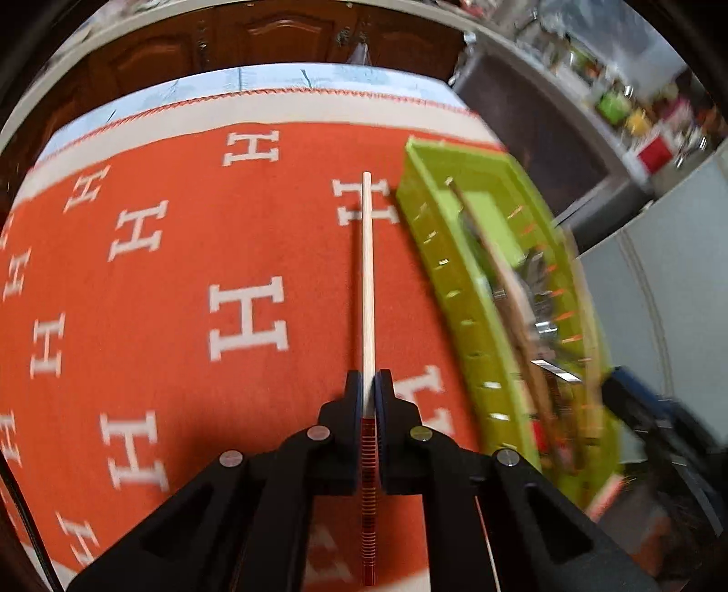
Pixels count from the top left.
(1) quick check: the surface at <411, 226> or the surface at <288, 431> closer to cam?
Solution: It's the surface at <288, 431>.
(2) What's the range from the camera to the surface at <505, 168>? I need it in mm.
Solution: About 205 mm.
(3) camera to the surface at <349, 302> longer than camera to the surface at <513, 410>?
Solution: yes
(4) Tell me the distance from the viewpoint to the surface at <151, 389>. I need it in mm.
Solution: Somewhere near 119 mm.
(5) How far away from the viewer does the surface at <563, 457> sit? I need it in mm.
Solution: Roughly 145 mm from the viewpoint.
